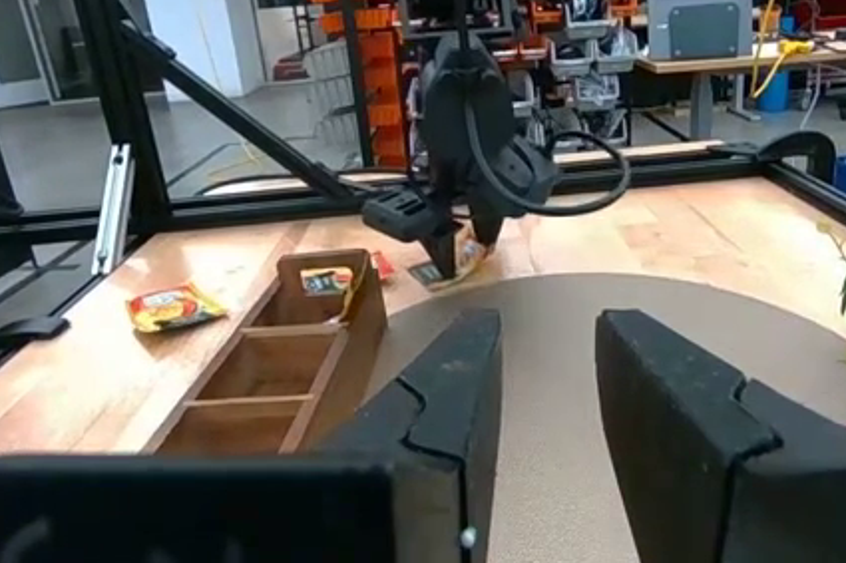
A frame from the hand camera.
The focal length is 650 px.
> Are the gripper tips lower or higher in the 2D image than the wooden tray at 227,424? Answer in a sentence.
The gripper tips are higher in the 2D image.
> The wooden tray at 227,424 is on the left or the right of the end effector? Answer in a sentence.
The wooden tray at 227,424 lies to the gripper's left.
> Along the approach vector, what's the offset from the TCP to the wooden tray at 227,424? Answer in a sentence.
Looking down the gripper's axis, the fingertips are behind the wooden tray at 227,424 by 18.2 cm.
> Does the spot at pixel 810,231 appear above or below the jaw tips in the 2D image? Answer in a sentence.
In the 2D image, the spot at pixel 810,231 is above the jaw tips.
